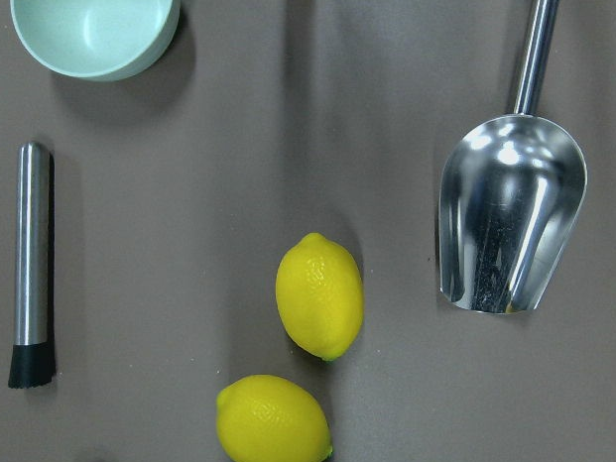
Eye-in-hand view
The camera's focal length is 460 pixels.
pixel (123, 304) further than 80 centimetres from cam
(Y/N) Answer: N
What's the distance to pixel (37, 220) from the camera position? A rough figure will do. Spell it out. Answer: thirty-nine centimetres
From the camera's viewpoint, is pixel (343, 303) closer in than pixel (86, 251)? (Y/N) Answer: Y
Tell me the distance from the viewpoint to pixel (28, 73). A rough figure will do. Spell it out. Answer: forty-two centimetres
